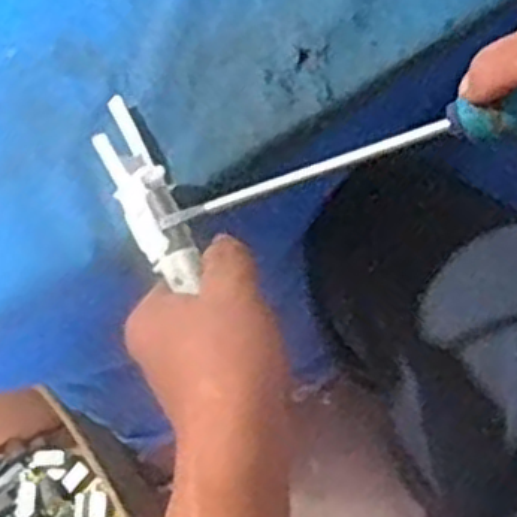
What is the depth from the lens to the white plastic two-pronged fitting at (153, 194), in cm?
45.5
